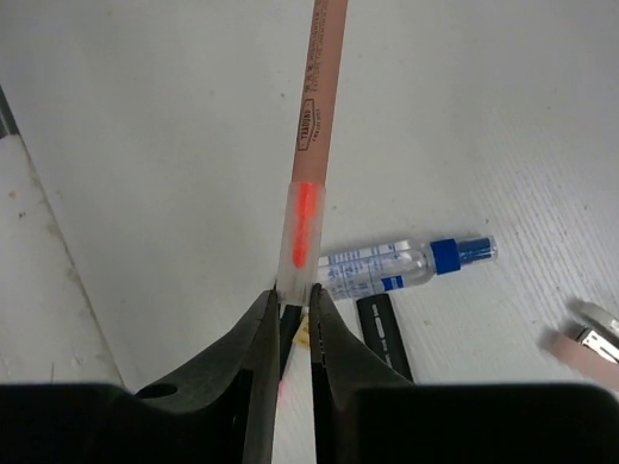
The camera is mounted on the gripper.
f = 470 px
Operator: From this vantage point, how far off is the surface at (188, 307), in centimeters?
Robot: The camera is 36.4 centimeters from the surface at (188, 307).
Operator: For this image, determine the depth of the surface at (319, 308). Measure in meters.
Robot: Approximately 0.122 meters.
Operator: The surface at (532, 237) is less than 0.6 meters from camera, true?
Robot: Yes.
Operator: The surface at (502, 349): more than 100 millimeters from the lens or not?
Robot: Yes.
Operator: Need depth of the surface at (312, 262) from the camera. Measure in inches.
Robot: Roughly 5.9 inches.
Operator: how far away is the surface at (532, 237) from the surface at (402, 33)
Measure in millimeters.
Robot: roughly 169 millimeters
